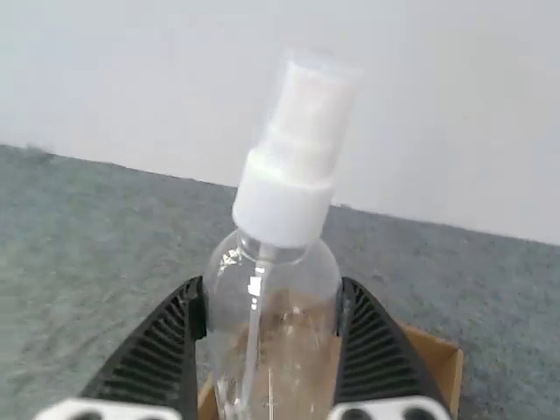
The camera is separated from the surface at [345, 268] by 44.6cm.
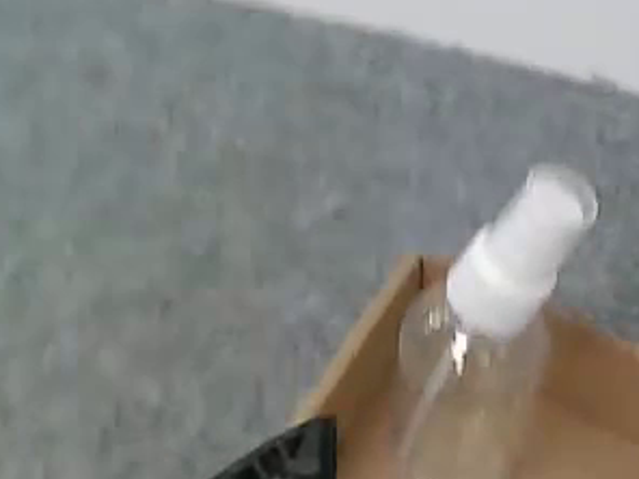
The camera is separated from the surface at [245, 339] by 40.2cm.
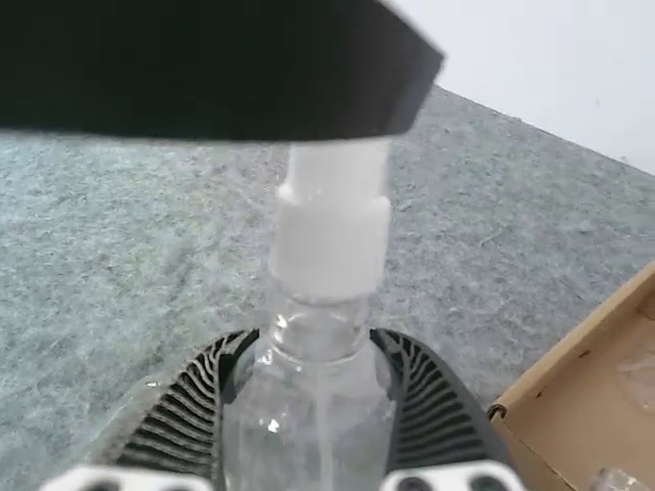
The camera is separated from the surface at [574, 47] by 37.9cm.
